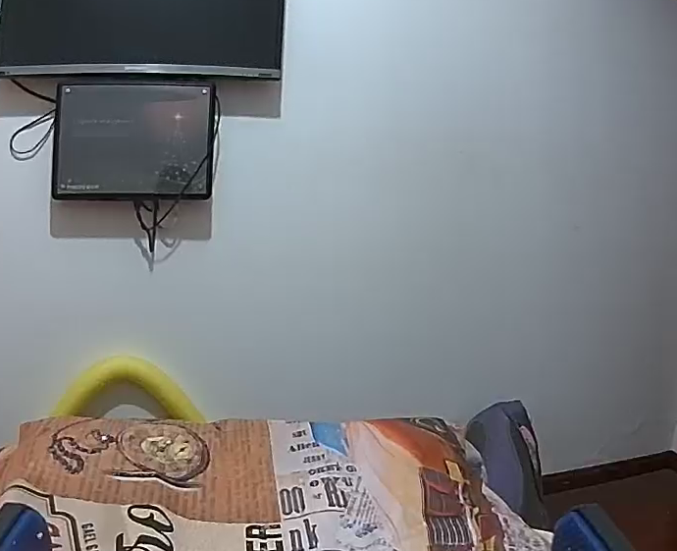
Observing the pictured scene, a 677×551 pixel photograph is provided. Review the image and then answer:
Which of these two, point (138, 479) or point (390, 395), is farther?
point (390, 395)

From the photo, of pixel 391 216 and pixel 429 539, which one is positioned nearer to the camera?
pixel 429 539

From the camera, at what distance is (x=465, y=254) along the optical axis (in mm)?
1760

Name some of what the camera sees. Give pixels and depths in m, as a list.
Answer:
- smaller screen (133, 139): 1.373 m

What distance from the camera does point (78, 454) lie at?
0.696 metres

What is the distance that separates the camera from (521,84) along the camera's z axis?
1764 millimetres

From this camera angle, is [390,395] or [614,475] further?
[614,475]

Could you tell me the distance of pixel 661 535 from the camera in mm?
1680

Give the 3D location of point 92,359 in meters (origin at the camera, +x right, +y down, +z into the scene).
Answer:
(-0.635, 0.211, 1.463)

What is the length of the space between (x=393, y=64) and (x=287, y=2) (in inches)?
13.41

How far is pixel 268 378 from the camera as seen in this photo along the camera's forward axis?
1.617 metres

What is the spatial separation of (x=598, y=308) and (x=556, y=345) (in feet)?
0.691

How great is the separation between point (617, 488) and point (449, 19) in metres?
1.766

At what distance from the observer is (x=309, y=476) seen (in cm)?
76.4

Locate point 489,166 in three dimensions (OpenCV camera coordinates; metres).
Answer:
(0.451, -0.330, 1.756)

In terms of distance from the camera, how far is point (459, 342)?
5.864ft

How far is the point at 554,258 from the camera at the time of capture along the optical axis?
1.868 m

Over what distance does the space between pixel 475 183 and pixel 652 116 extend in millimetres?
840
